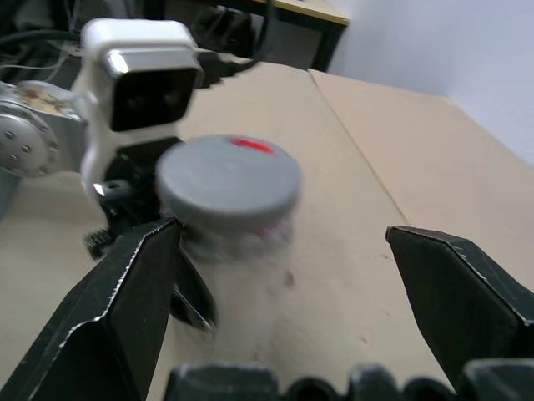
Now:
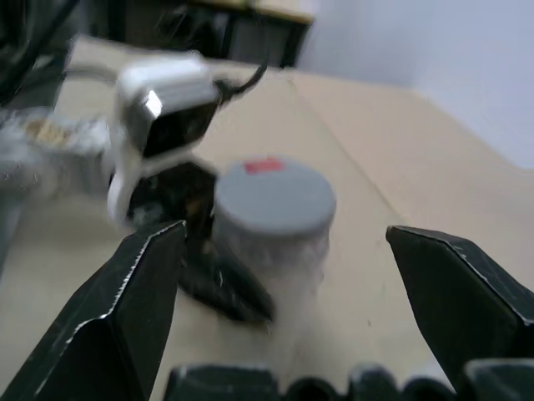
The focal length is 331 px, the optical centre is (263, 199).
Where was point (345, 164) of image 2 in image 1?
[359, 168]
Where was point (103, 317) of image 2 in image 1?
on the gripper
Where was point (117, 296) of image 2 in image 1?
on the gripper
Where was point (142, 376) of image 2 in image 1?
on the gripper
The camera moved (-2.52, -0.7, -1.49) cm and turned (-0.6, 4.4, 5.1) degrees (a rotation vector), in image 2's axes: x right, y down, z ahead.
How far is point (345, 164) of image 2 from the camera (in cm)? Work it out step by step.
Match in image 1: (359, 168)
Lens distortion: small
Without the rotation = (359, 168) rotated by (0.6, -4.4, -5.1) degrees = (329, 158)
Shift in x = 329 - 345 = -16 px
Pixels from centre = 329 - 263 = 66 px
Depth = (focal length · move right - pixels from centre · move ahead) / shift = (331 · (-2.52) - 66 · (-1.49)) / (-16) = (-834.12 - (-98.34)) / (-16) = -735.78 / (-16) = 46.0 cm
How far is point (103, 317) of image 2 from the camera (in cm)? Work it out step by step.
Match in image 1: it moves with the camera, so can't triangulate
Estimated depth ≈ 5.7 cm
